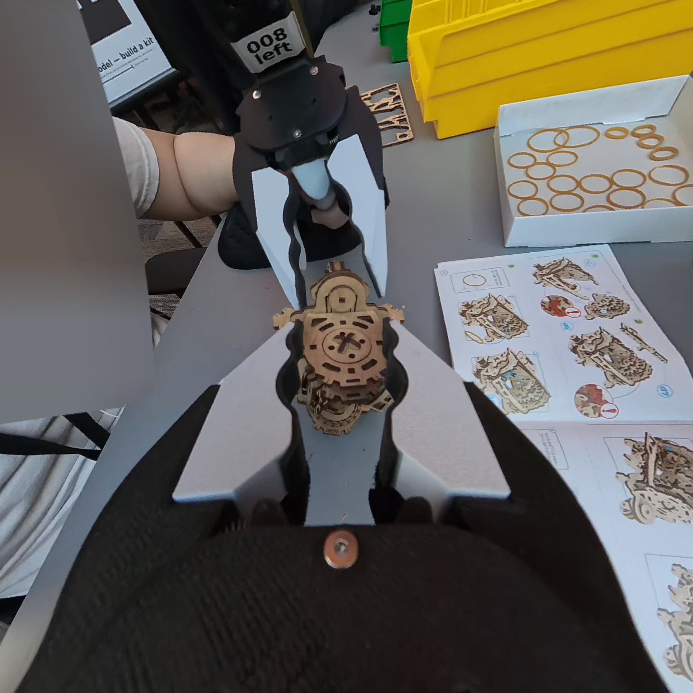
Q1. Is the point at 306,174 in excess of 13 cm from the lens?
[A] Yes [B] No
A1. A

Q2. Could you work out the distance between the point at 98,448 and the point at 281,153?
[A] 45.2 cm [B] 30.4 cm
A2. B

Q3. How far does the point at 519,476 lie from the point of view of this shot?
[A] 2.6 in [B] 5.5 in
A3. A

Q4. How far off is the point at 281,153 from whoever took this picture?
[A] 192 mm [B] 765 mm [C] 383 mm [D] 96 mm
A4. A

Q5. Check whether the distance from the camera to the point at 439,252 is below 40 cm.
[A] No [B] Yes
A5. B

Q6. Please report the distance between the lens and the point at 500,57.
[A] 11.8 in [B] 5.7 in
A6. A

